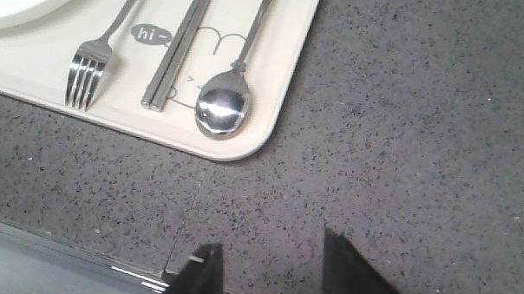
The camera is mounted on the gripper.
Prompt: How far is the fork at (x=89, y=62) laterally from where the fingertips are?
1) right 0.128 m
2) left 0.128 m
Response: 2) left 0.128 m

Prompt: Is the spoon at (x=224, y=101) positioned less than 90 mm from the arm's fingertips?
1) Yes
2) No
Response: 2) No

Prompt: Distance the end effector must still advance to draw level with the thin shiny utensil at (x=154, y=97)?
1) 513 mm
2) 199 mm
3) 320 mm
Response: 2) 199 mm

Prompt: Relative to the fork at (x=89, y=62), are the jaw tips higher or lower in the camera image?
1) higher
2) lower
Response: 2) lower

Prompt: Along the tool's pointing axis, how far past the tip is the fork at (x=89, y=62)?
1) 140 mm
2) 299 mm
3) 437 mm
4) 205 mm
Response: 4) 205 mm

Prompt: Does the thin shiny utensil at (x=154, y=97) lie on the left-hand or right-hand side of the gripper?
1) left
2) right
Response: 1) left

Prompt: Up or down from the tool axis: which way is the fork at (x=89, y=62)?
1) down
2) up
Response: 2) up

